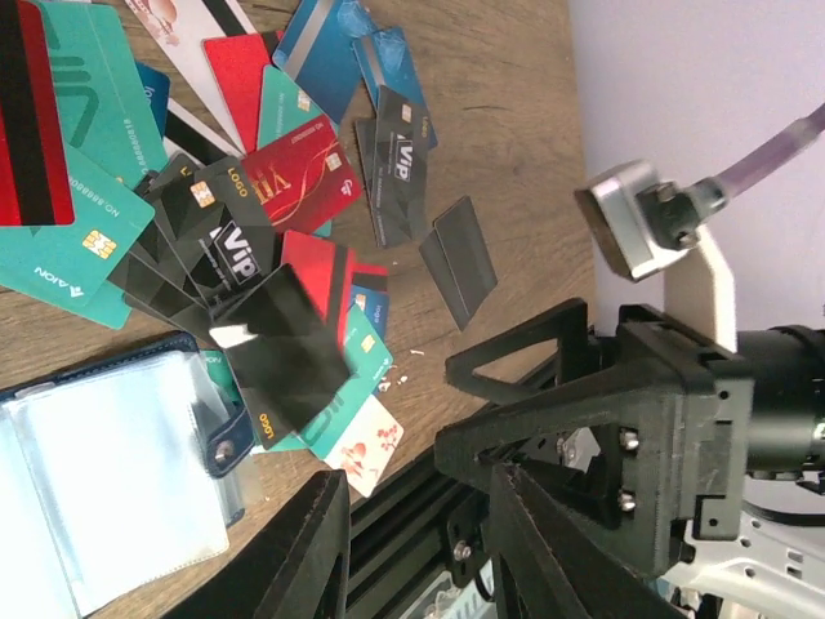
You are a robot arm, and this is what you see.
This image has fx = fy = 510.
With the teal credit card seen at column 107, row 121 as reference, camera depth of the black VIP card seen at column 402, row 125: farther.
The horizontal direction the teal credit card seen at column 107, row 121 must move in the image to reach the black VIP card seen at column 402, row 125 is right.
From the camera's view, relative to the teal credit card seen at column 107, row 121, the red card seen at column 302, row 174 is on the right.
